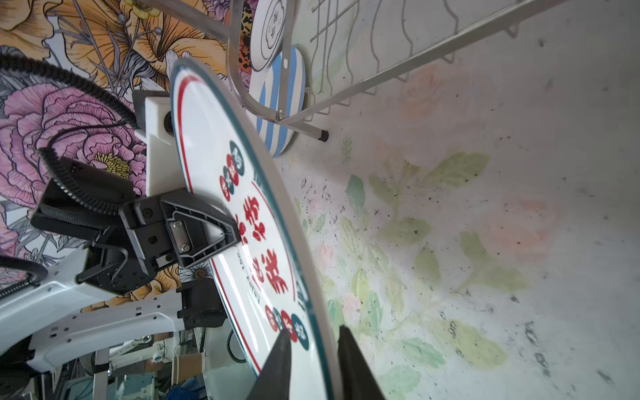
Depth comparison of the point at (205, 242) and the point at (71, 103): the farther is the point at (71, 103).
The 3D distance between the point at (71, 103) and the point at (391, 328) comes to 72.5 centimeters.
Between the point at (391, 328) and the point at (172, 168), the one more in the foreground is the point at (172, 168).
